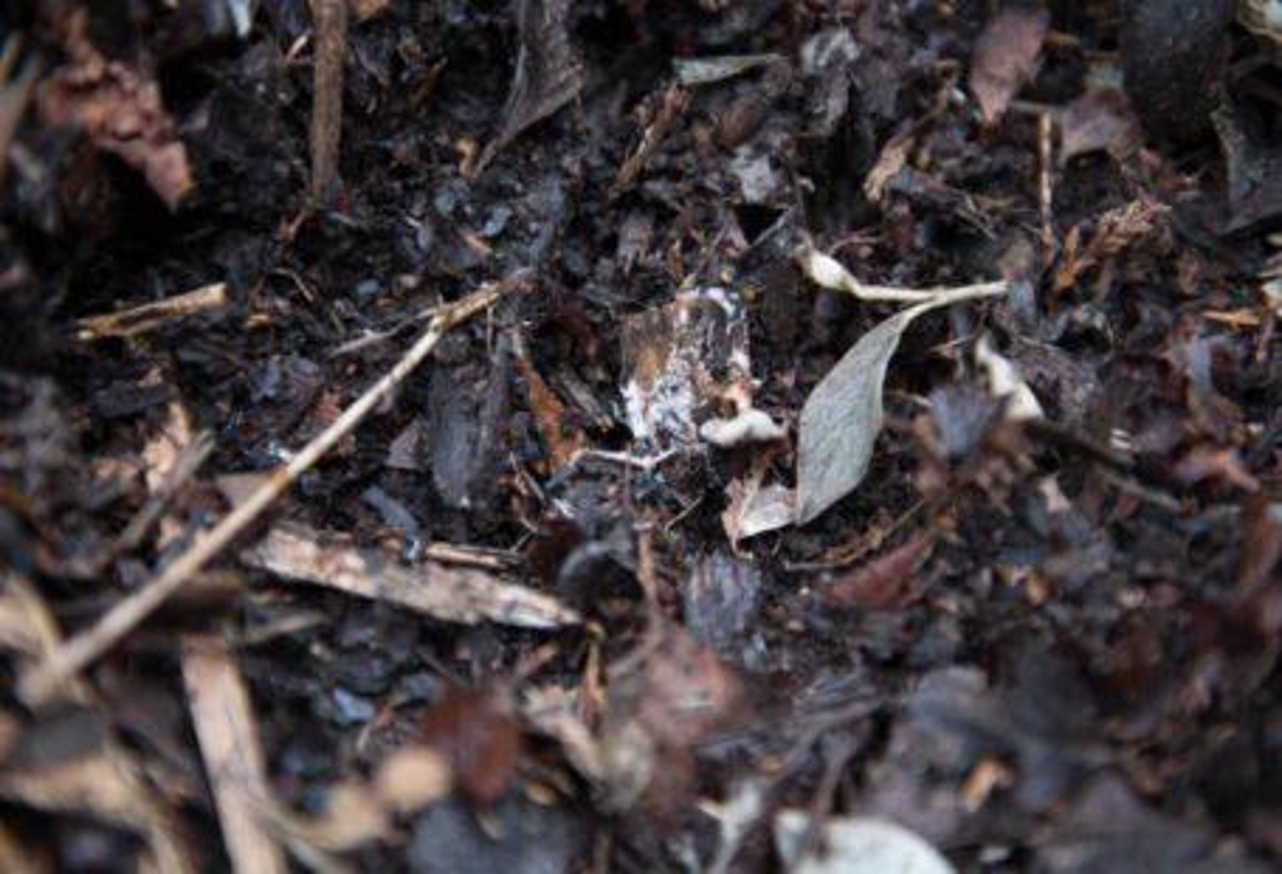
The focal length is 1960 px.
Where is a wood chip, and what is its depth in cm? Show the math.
Pixel: (407, 582)
Edges: (246, 551), (579, 621)
Size in pixels = √((579 - 246)² + (621 - 551)²) = 340 px
Actual size ≈ 5.4 cm
Distance from the camera = focal length · actual size / size in pixels = 1960 · 5.4 / 340 = 31.1 cm
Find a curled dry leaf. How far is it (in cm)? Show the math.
Pixel: (855, 387)
Edges: (801, 522), (894, 288)
Size in pixels = √((894 - 801)² + (522 - 288)²) = 252 px
Actual size ≈ 4.3 cm
Distance from the camera = focal length · actual size / size in pixels = 1960 · 4.3 / 252 = 33.4 cm
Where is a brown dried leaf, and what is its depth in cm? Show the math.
Pixel: (116, 114)
Edges: (63, 66), (193, 187)
Size in pixels = √((193 - 63)² + (187 - 66)²) = 178 px
Actual size ≈ 2.7 cm
Distance from the camera = focal length · actual size / size in pixels = 1960 · 2.7 / 178 = 29.7 cm
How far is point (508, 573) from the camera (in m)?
0.316
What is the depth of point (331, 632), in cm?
30.4
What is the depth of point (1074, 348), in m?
0.350
